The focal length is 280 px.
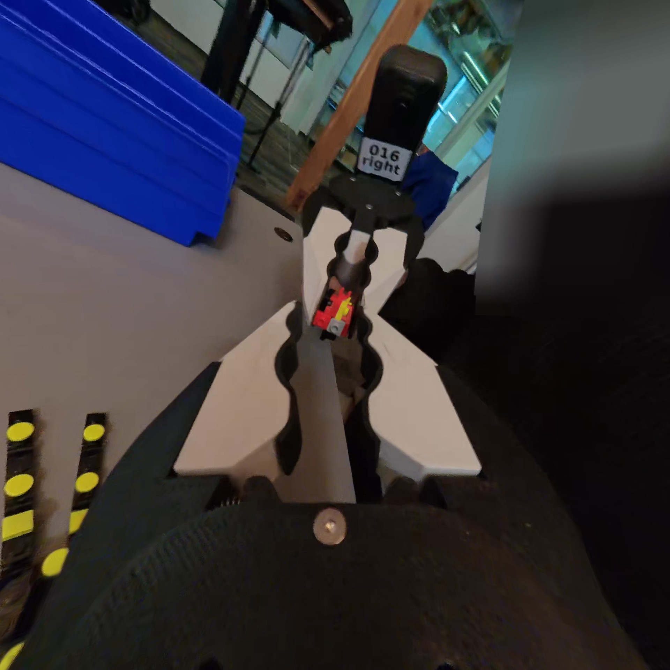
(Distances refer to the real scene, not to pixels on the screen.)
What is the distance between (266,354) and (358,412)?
22.0 cm

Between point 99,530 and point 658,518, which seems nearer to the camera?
point 99,530

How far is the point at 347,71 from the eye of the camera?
13.906 ft

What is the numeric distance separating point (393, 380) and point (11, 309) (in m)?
0.22

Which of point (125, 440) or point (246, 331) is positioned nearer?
point (125, 440)

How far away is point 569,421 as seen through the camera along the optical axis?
0.19 m

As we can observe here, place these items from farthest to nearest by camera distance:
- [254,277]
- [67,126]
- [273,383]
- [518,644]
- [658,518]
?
[254,277], [67,126], [658,518], [273,383], [518,644]

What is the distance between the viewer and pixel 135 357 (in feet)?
0.62

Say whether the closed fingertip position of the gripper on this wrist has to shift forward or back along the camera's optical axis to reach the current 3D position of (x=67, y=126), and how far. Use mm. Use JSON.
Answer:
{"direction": "forward", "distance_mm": 55}

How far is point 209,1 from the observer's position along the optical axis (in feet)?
12.89

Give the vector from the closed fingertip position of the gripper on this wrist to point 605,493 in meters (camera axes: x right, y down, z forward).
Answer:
(0.162, 0.110, 0.016)

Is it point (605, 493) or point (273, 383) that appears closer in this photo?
point (273, 383)

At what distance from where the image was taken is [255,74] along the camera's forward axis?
4594 mm

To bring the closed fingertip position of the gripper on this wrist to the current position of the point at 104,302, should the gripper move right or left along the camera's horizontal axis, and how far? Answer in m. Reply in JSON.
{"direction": "left", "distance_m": 0.164}

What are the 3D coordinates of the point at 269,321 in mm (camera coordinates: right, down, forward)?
(-27, -5, 115)

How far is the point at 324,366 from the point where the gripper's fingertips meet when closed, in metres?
0.16

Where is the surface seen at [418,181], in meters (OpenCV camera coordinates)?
(0.589, -1.078, 1.980)

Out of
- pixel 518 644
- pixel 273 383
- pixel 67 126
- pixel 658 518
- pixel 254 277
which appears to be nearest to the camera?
pixel 518 644

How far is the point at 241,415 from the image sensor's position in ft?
0.25

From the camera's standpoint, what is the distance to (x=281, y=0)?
108.9 cm

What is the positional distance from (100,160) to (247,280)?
0.497ft

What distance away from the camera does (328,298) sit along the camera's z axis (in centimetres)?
16.0

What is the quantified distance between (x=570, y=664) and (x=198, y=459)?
0.229 feet

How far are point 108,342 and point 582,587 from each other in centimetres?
23.7

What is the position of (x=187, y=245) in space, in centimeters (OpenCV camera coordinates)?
(-15.3, -9.2, 29.1)

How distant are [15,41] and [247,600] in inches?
12.39

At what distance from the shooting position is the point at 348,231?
197mm
